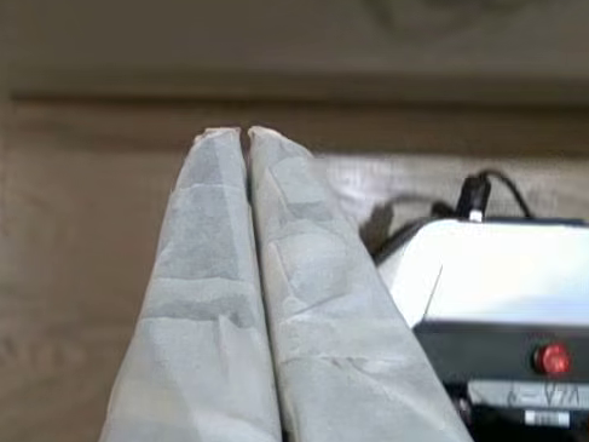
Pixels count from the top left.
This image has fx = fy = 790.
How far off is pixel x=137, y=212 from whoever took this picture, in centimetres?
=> Depth: 92 cm.
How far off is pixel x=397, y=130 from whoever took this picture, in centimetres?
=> Depth: 98 cm.
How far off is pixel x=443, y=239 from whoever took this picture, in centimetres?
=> Depth: 73 cm.
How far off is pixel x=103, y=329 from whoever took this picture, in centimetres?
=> Depth: 92 cm.
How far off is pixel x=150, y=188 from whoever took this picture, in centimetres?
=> Depth: 93 cm.
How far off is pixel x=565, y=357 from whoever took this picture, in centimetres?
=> Depth: 74 cm.
